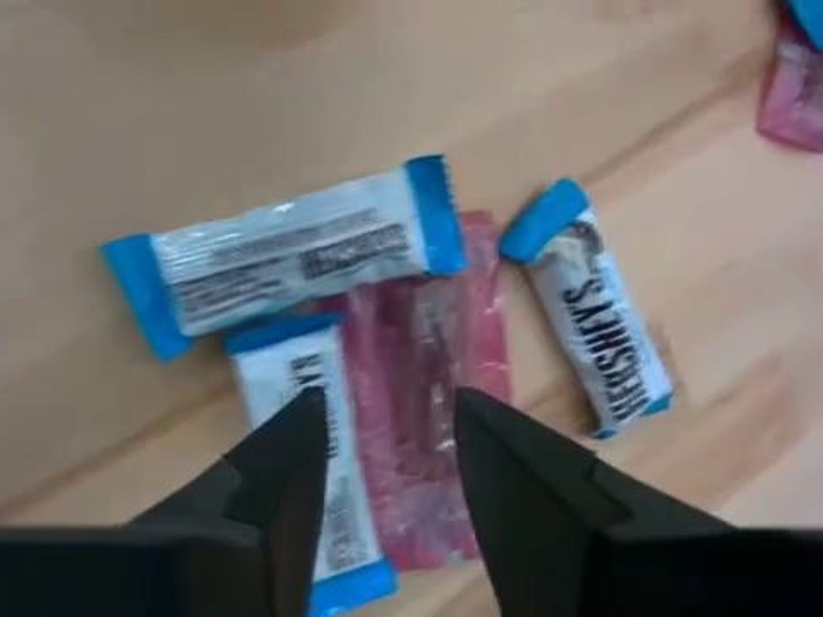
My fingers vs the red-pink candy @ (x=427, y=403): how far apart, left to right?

Close to 16 millimeters to the right.

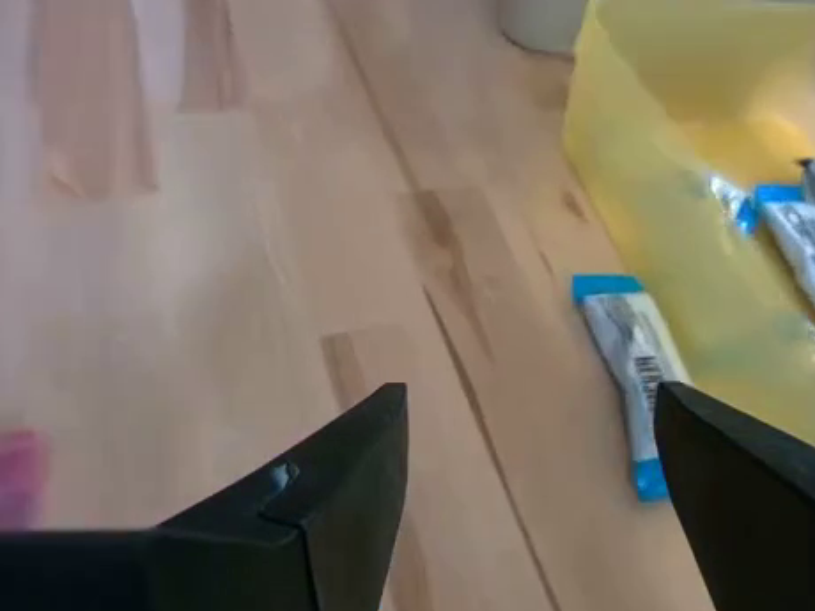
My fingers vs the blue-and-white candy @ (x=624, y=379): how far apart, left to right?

Close to 37 millimeters to the right.

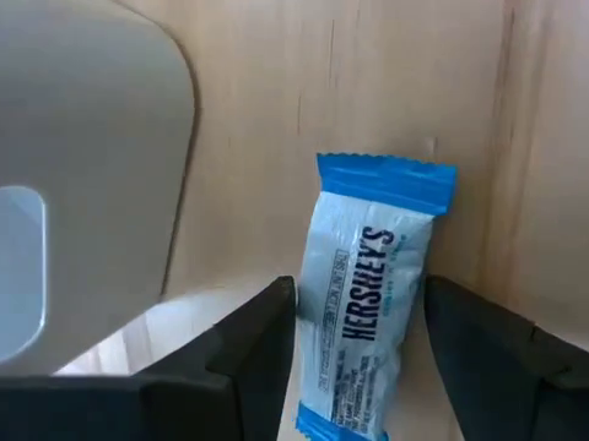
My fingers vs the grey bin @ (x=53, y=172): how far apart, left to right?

Close to 78 millimeters to the left.

